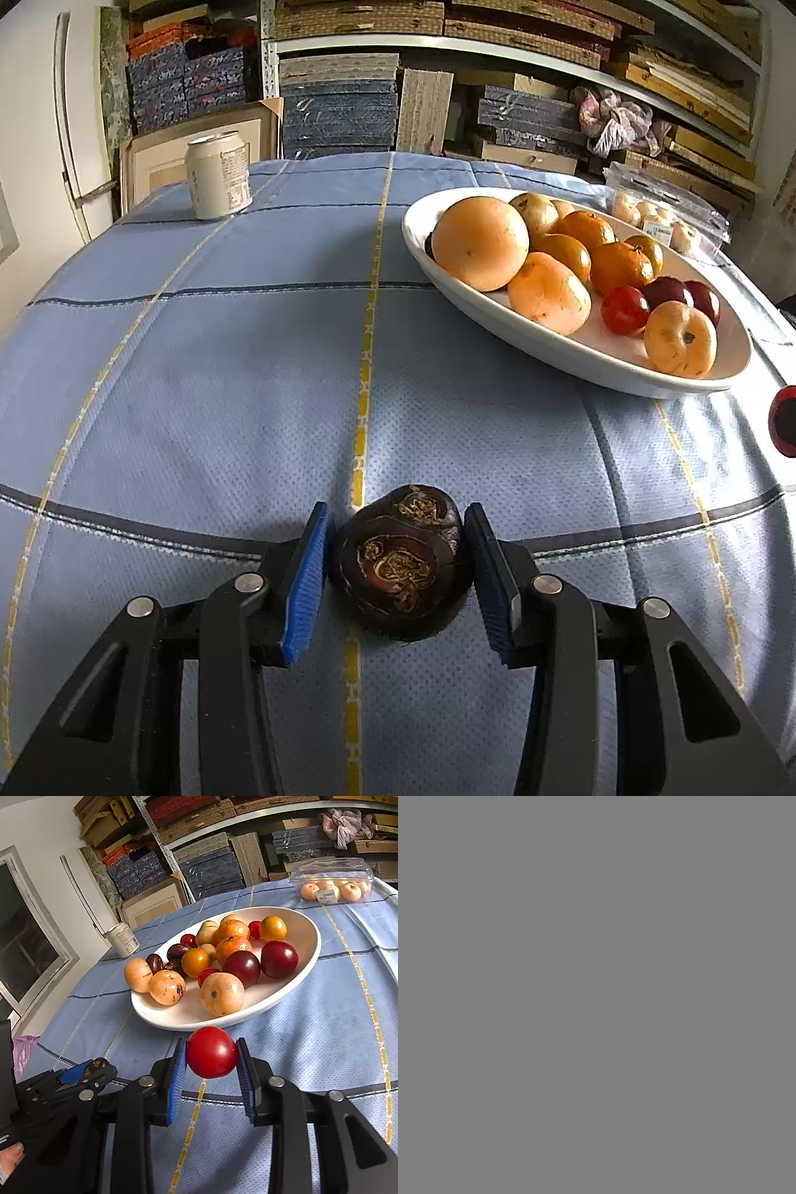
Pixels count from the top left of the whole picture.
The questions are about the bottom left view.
How do the white oval bowl near column 311, row 937 and the red tomato near column 212, row 1052 compare, which is closer to the camera?
[A] the red tomato [B] the white oval bowl
[A]
How far off is the spot at pixel column 141, row 896 from whoever took this picture?
[A] 37.4 cm [B] 71.1 cm [C] 135.4 cm [D] 257.7 cm
[C]
Which has the larger depth value, the spot at pixel column 333, row 1066 or the spot at pixel column 164, row 917?
[A] the spot at pixel column 164, row 917 [B] the spot at pixel column 333, row 1066
[A]
Tell me the distance from the viewpoint to the spot at pixel column 367, row 1022.
[A] 7.6 cm [B] 12.7 cm
[B]
